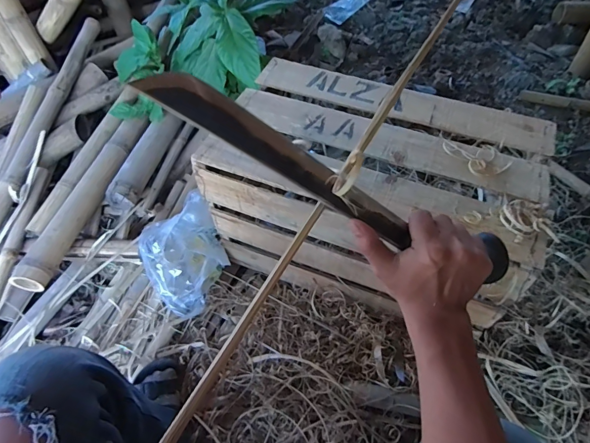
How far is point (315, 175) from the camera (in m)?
0.331
